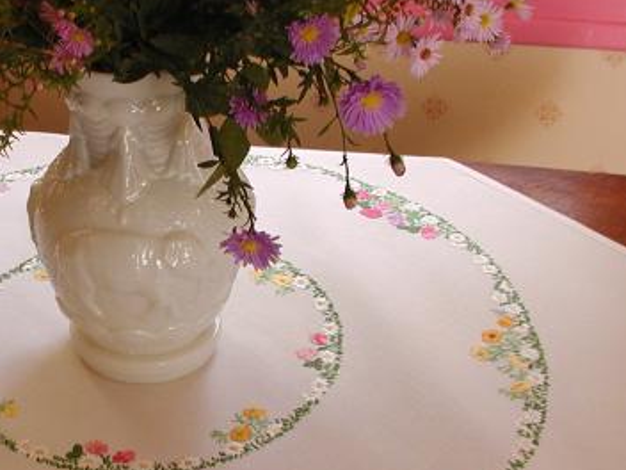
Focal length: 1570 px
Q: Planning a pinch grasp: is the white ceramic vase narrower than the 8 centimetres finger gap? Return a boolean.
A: False
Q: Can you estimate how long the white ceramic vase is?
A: 23.5 centimetres.
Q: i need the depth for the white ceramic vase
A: 118.0 centimetres.
